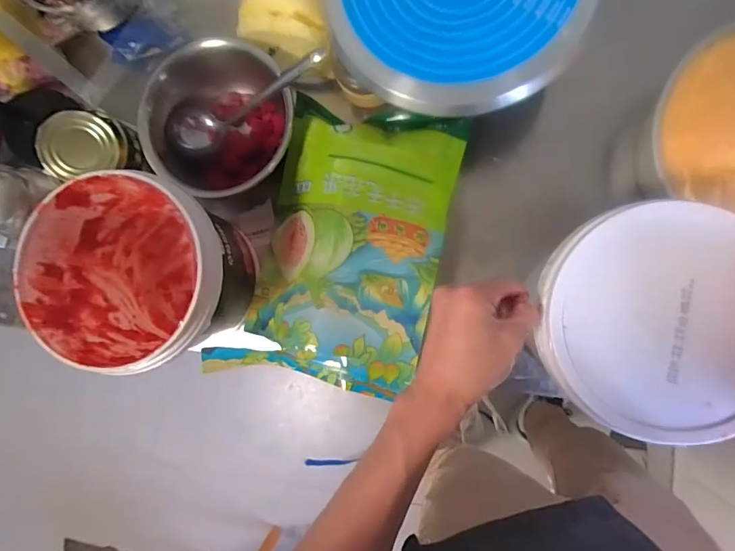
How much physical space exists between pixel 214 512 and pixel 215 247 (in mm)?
1309

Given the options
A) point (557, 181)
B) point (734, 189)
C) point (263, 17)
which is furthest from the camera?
point (557, 181)

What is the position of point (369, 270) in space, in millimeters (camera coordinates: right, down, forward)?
(2, -6, 518)

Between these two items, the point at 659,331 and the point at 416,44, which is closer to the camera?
the point at 659,331

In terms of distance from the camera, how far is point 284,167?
608 mm

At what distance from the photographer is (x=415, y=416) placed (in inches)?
13.55

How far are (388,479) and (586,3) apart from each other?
483mm

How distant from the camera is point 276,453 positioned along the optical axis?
144.4 centimetres

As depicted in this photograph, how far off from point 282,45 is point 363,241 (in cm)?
27.2

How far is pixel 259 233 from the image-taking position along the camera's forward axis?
626mm

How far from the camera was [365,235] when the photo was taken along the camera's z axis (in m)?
0.520

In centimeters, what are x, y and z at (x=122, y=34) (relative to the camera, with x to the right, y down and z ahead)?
(-34.1, -33.5, 62.7)

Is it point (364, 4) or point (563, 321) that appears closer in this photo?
point (563, 321)

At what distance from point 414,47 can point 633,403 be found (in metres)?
0.408

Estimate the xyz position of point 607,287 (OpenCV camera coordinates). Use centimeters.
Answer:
(20.6, 1.0, 38.6)

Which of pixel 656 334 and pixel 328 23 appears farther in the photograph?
pixel 328 23

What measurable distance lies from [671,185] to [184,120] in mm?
608

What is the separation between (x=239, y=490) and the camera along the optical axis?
1.452 m

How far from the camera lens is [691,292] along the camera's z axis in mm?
374

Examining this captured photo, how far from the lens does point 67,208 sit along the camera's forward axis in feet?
1.595

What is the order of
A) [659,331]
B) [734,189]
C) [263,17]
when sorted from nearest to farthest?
[659,331], [734,189], [263,17]

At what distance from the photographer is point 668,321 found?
1.235 ft

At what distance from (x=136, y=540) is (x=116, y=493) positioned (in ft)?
0.583
